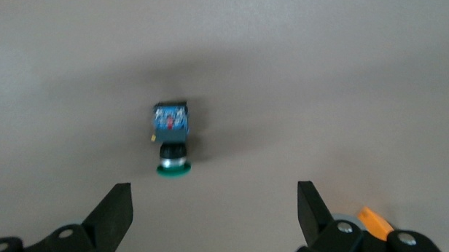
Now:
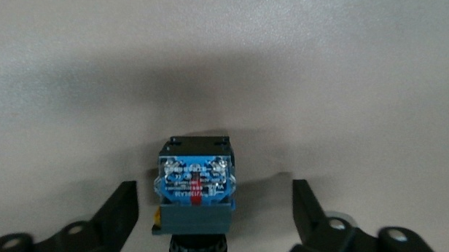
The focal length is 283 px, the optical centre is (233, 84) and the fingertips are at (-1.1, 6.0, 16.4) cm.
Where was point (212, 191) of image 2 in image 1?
[176, 123]
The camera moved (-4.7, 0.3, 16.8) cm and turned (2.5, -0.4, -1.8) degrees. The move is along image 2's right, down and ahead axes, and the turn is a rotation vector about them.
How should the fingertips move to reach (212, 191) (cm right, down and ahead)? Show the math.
In image 1: (176, 123)
Lens distortion: small
Without the rotation = (176, 123) rotated by (-2.5, 0.4, 1.8) degrees = (176, 134)
Parallax in y = 134 - 191 = -57 px
Pixels from centre = 134 - 84 = 50 px
Depth = (focal length · move down - pixels from centre · move ahead) / parallax = (283 · 0.3 - 50 · 16.8) / (-57) = (84.9 - 840) / (-57) = -755.1 / (-57) = 13.2 cm
Right of the camera = (x - centre x) · depth / focal length = (212 - 233) · 13.2 / 283 = -1.0 cm
Down from the camera = (y - centre y) · depth / focal length = (191 - 84) · 13.2 / 283 = 5.0 cm
Offset = (right, down, depth) - fingertips = (-1.0, 5.0, 13.2) - (-1.1, 6.0, 16.4) = (0.1, -1.0, -3.2) cm
Between the fingers? maybe
